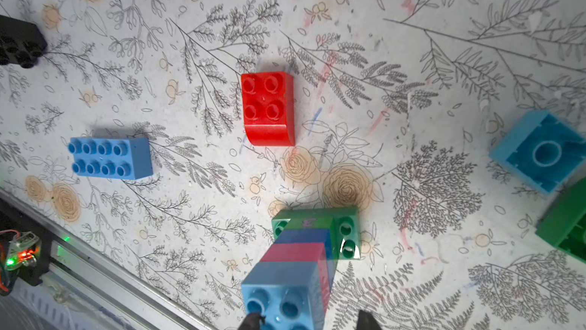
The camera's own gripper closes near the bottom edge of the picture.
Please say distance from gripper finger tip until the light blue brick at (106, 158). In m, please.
0.221 m.
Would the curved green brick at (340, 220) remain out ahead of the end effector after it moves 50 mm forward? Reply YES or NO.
YES.
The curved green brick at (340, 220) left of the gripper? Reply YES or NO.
NO.
